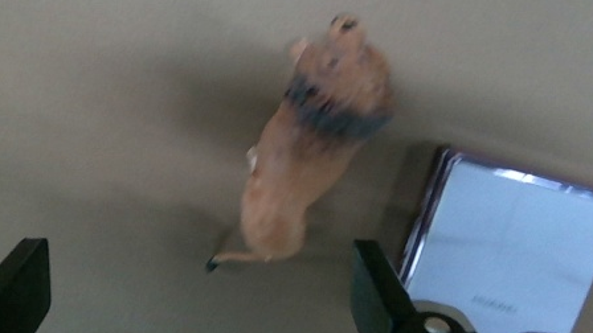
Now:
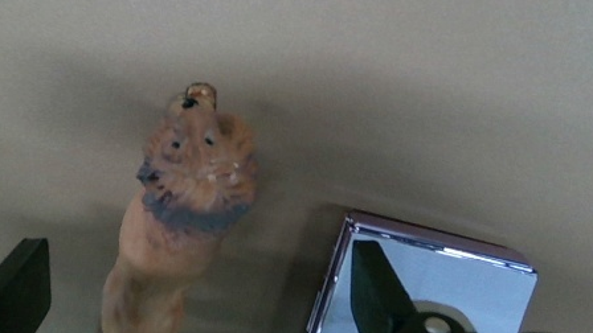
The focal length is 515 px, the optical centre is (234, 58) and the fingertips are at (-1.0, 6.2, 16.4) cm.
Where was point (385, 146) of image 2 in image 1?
[486, 88]
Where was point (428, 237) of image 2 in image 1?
[521, 169]
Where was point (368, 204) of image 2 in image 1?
[465, 140]
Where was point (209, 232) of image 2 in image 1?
[358, 138]
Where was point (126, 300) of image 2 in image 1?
[269, 207]
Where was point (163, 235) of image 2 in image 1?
[311, 145]
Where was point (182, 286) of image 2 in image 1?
[315, 196]
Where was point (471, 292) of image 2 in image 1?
[559, 220]
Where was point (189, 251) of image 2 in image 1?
[335, 157]
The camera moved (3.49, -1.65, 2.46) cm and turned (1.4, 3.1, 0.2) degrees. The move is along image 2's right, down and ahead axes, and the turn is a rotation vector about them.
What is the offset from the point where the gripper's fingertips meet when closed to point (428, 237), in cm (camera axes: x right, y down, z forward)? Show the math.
Same point in image 1: (521, 169)
Lens distortion: small
With the camera's turn undone = (521, 169) rotated by (-1.4, -3.1, -0.2) degrees = (487, 178)
Disparity in x = 487 - 428 = 59 px
Pixels from centre = 487 - 234 = 253 px
Depth = (focal length * move right - pixels from centre * move ahead) / disparity = (515 * 3.49 - 253 * 2.46) / 59 = (1797.35 - 622.38) / 59 = 1174.97 / 59 = 19.9 cm
Right of the camera = (x - centre x) * depth / focal length = (428 - 234) * 19.9 / 515 = 7.5 cm
Down from the camera = (y - centre y) * depth / focal length = (237 - 58) * 19.9 / 515 = 6.9 cm
Offset = (right, down, depth) - fingertips = (7.5, 6.9, 19.9) - (-1.0, 6.2, 16.4) = (8.5, 0.7, 3.5) cm
Would closing now pinch that exact spot? no
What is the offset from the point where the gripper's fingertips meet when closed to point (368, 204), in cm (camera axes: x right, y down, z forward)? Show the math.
Same point in image 1: (465, 140)
Lens distortion: small
With the camera's turn undone = (465, 140) rotated by (-1.4, -3.1, -0.2) degrees = (433, 150)
Disparity in x = 433 - 368 = 65 px
Pixels from centre = 433 - 234 = 199 px
Depth = (focal length * move right - pixels from centre * move ahead) / disparity = (515 * 3.49 - 199 * 2.46) / 65 = (1797.35 - 489.54) / 65 = 1307.81 / 65 = 20.1 cm
Right of the camera = (x - centre x) * depth / focal length = (368 - 234) * 20.1 / 515 = 5.2 cm
Down from the camera = (y - centre y) * depth / focal length = (204 - 58) * 20.1 / 515 = 5.7 cm
Offset = (right, down, depth) - fingertips = (5.2, 5.7, 20.1) - (-1.0, 6.2, 16.4) = (6.2, -0.5, 3.7) cm
Would closing now pinch that exact spot? no
